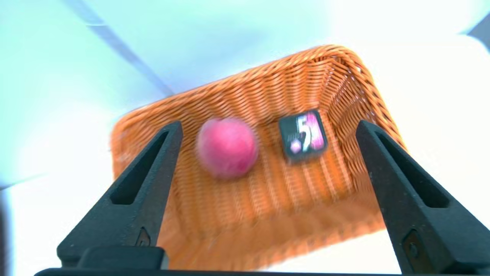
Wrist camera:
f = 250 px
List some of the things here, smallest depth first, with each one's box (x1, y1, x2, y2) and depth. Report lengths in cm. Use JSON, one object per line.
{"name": "black square box", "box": [279, 110, 328, 163], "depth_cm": 24.6}
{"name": "pink ball", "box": [197, 118, 258, 178], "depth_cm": 27.4}
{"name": "brown wicker basket", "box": [111, 45, 404, 271], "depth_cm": 31.0}

